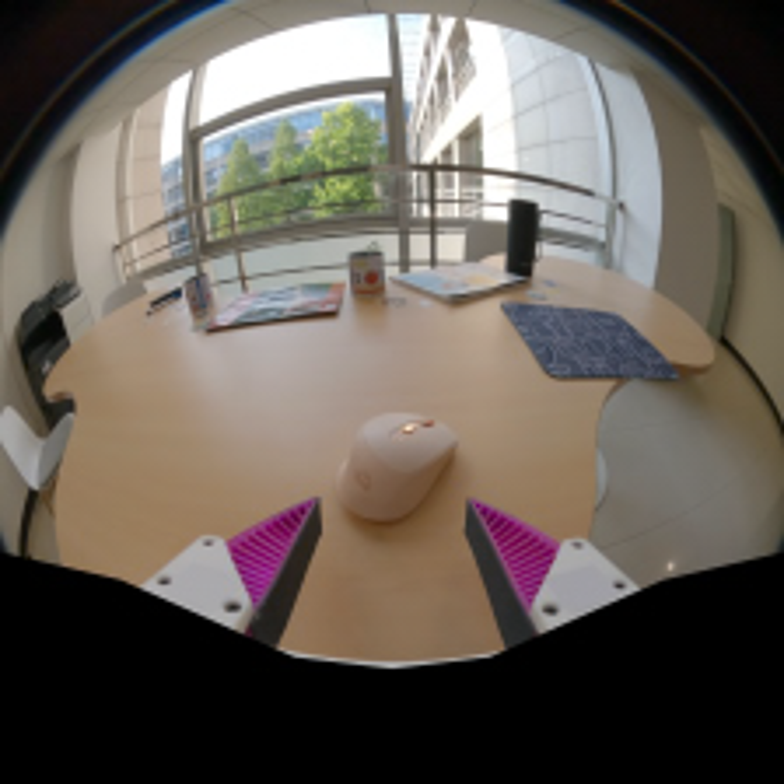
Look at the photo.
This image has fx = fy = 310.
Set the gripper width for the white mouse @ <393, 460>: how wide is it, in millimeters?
67
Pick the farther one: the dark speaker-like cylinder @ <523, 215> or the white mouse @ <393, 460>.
dark speaker-like cylinder
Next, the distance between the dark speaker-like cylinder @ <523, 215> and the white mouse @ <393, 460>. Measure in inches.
29
